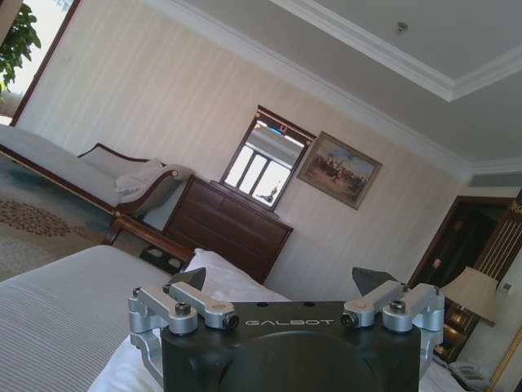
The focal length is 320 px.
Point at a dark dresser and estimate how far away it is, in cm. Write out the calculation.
Position in the image: (210, 218)
Edge pixels: (178, 202), (278, 254)
Size in pixels = sqrt((278 - 178)**2 + (254 - 202)**2) = 113 px
Physical size ~ 113.6 cm
Distance = focal length * physical size / size in pixels = 320 * 113.6 / 113 = 321.7 cm
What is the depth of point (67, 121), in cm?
360.5
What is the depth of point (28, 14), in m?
4.319
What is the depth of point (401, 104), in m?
3.202
